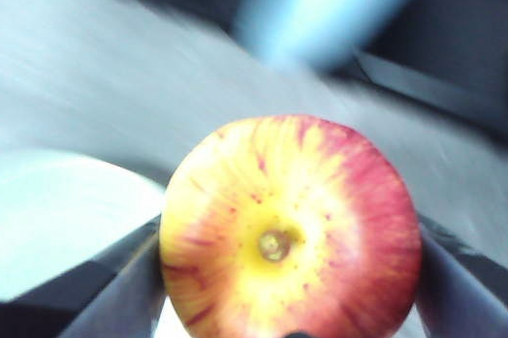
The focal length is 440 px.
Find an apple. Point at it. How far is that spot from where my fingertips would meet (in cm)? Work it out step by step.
Where the fingertips would meet: pixel (290, 220), depth ≈ 13.4 cm
Apple: pixel (290, 225), depth ≈ 10.0 cm
Forward = object depth − fingertip depth = 10.0 − 13.4 = -3.4 cm
Right of the fingertips ≈ 0.0 cm
Down from the fingertips ≈ -0.5 cm
Distance = √(forward² + right² + down²) = √((-3.4)² + 0.0² + (-0.5)²) = 3.4 cm
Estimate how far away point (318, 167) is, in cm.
10.2
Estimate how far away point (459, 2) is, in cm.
25.2
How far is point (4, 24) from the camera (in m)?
0.299
